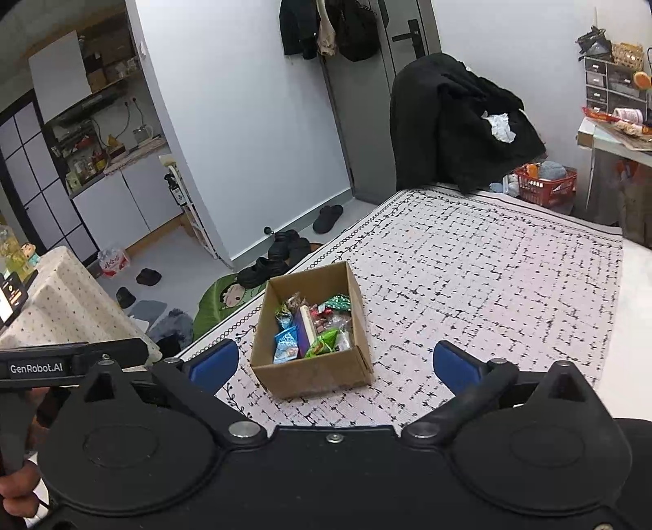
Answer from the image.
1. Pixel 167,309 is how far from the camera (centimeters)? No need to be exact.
145 centimeters
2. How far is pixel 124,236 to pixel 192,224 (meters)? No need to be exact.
0.92 meters
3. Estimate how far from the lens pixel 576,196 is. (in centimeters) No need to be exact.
64 centimeters
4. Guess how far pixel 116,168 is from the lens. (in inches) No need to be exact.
73 inches
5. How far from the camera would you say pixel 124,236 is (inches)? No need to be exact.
82 inches
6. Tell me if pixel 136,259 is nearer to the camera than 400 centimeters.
yes
